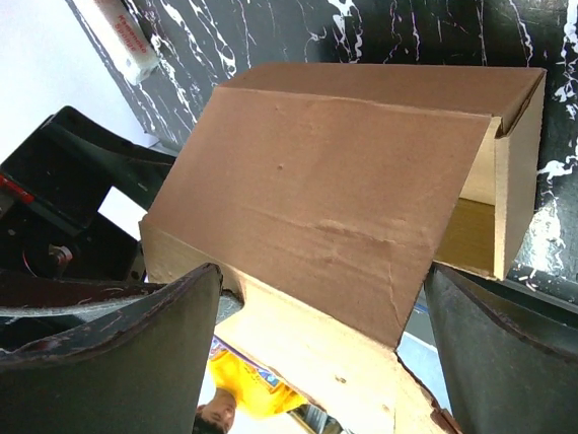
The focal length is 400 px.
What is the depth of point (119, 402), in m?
0.075
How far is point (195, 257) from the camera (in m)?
0.192
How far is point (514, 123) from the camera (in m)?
0.157
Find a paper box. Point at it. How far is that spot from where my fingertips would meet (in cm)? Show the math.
Where the fingertips would meet: at (323, 274), depth ≈ 14.9 cm
Paper box: at (322, 179), depth ≈ 17.0 cm
Forward = object depth − fingertip depth = 17.0 − 14.9 = 2.1 cm
Right of the fingertips ≈ -0.1 cm
Down from the fingertips ≈ -3.7 cm
Total distance = √(forward² + right² + down²) = √(2.1² + (-0.1)² + (-3.7)²) = 4.3 cm
